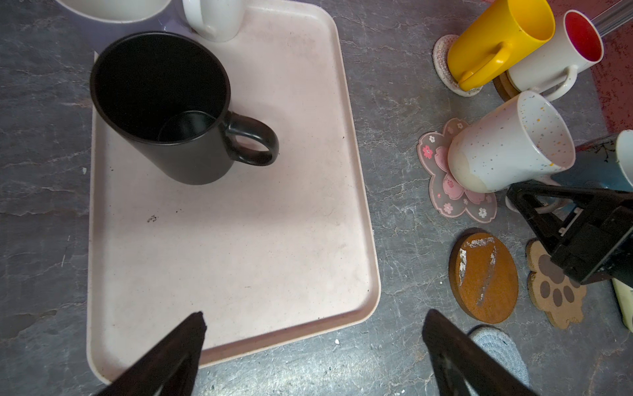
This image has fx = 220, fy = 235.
Operator: Is the petal-shaped pink flower coaster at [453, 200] on the gripper's right or left side? Tell me briefly.
Robot: Hmm, right.
Operator: Would you say the black mug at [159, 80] is left or right of the gripper? Tell me briefly.
Robot: The black mug? left.
Operator: How far sideways must you move the gripper to be aligned with the beige tray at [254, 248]? Tell me briefly.
Robot: 61 mm to the left.
Operator: I need the approach-axis distance from the fingertips to the petal-shaped pink flower coaster. Tell me briefly.
Robot: Around 220 mm forward.
Operator: So how far away from us is the beige tray in this picture? Answer in a sentence.
Robot: The camera is 236 mm from the beige tray.
